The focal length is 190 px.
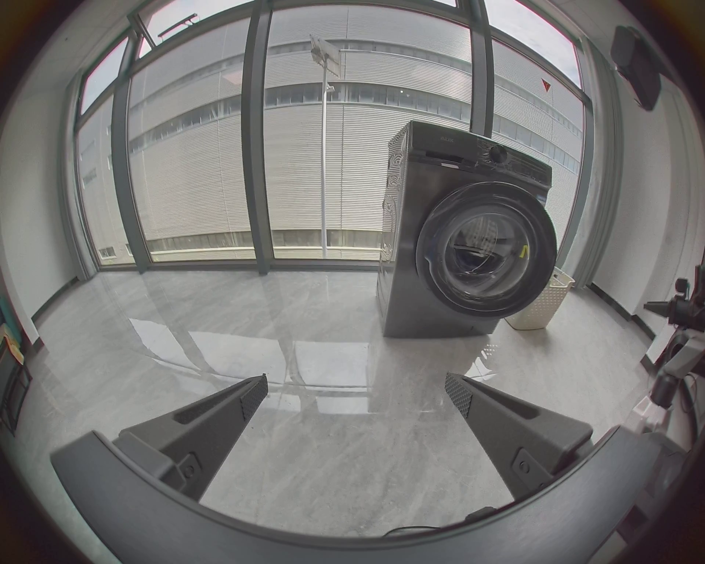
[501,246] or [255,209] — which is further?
[255,209]

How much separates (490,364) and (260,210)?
5.151 feet

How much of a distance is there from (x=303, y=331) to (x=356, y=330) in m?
0.25

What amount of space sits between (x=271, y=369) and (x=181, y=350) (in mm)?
497

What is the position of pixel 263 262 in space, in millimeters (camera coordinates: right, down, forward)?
(-647, -142, 1305)

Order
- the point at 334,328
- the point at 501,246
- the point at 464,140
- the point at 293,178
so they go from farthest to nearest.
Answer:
1. the point at 293,178
2. the point at 334,328
3. the point at 501,246
4. the point at 464,140

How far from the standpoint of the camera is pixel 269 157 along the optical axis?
3.533 ft

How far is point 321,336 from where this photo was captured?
33.73 inches

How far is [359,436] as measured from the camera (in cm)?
48.8

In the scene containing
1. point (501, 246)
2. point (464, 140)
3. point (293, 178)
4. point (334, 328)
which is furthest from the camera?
point (293, 178)

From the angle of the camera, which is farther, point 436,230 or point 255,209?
point 255,209

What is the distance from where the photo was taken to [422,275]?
0.66 metres

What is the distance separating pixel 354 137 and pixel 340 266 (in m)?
0.91

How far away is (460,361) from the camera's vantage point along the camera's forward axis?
73.1 centimetres

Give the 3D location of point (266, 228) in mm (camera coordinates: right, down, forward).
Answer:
(-622, -389, 1284)

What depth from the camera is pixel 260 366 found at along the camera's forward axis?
2.268 feet

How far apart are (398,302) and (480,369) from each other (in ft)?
1.58

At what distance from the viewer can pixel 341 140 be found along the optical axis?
1.04 m

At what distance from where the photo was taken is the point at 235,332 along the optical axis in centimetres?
83.6

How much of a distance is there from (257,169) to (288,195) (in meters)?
0.28

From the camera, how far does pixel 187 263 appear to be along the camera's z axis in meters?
1.40

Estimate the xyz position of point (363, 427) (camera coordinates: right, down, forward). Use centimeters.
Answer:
(3.3, 46.1, 51.4)
